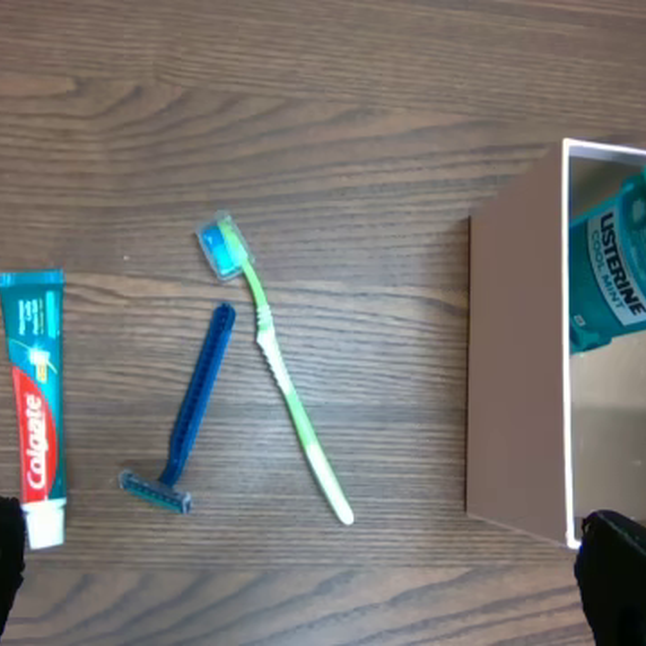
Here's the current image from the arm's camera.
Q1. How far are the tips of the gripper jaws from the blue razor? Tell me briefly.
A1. Around 9.2 inches to the blue razor.

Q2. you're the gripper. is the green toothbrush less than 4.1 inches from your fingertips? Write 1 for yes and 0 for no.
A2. 0

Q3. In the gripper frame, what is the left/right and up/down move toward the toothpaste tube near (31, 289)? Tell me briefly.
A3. It's 5.7 inches left and 2.0 inches down.

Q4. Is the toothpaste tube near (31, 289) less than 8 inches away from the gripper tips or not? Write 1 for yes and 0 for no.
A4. 0

